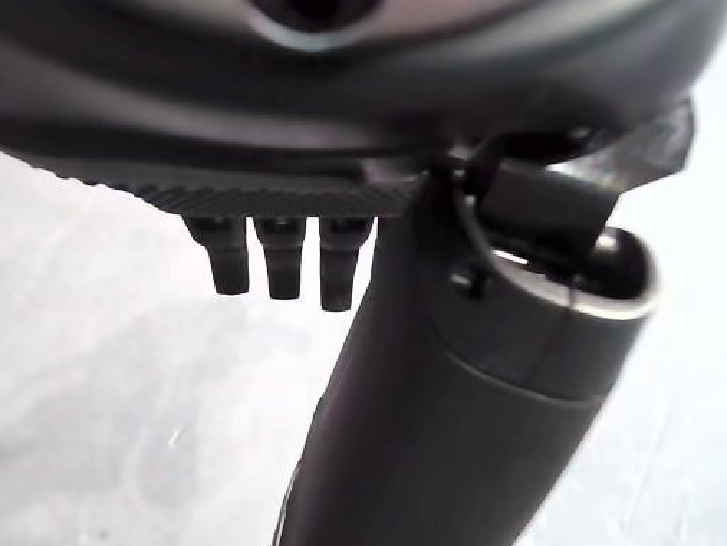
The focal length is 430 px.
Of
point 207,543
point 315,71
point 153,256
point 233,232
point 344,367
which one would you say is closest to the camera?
point 315,71

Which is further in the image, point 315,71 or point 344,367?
point 344,367

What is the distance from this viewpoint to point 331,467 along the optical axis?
7.4 centimetres

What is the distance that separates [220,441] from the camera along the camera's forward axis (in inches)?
13.65

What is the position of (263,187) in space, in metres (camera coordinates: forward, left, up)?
(0.064, 0.015, 0.012)

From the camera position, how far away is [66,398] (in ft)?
1.303

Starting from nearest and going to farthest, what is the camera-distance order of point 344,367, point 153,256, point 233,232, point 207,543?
point 344,367, point 233,232, point 207,543, point 153,256

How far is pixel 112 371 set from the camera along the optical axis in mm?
385

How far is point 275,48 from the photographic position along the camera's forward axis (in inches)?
1.80

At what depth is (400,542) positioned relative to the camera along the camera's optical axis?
0.069 m

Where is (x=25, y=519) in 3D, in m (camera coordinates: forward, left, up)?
(0.397, 0.348, -0.253)

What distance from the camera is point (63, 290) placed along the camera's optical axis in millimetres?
412

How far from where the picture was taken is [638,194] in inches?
11.36

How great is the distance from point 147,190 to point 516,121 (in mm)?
55

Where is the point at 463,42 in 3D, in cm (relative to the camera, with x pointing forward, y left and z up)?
(4.6, -1.0, 2.3)

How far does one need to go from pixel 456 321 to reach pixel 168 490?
1.303 ft

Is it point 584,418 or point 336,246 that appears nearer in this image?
point 584,418

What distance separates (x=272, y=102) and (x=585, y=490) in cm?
31.2

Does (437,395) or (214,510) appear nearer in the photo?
(437,395)

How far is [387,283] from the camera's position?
65mm

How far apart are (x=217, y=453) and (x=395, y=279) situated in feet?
1.135

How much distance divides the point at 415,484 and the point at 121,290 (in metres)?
0.405

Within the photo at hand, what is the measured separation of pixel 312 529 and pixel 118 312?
0.385m
